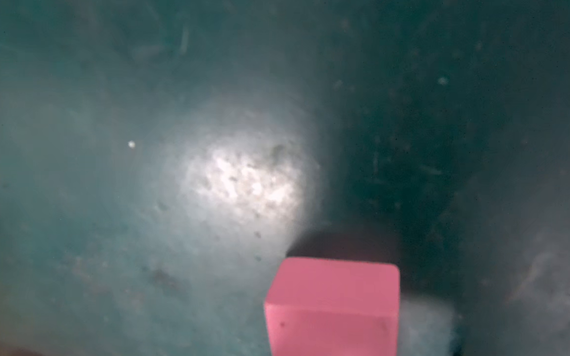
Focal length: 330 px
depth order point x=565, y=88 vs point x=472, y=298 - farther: point x=472, y=298
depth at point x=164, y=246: 97 millimetres
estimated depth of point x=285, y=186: 79 millimetres
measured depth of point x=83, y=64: 81 millimetres
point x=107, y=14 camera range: 75 millimetres
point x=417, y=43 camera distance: 58 millimetres
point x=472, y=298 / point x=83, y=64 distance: 102 millimetres
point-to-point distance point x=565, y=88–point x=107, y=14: 89 millimetres
